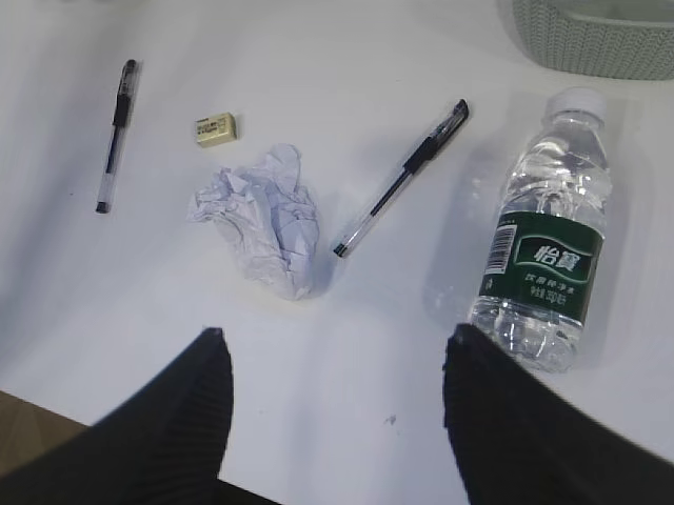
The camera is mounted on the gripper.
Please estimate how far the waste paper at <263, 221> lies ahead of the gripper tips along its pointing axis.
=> 8.7 inches
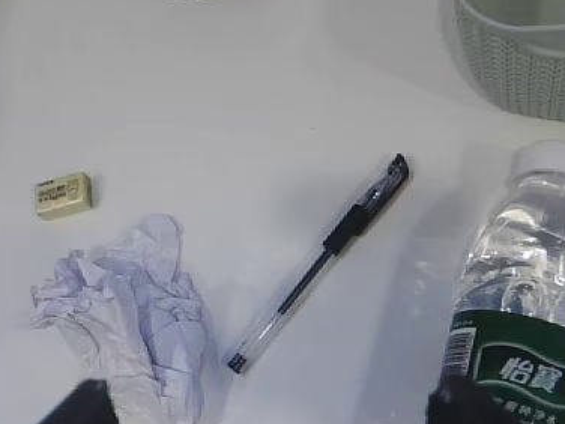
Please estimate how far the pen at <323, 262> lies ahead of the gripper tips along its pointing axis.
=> 10.2 inches
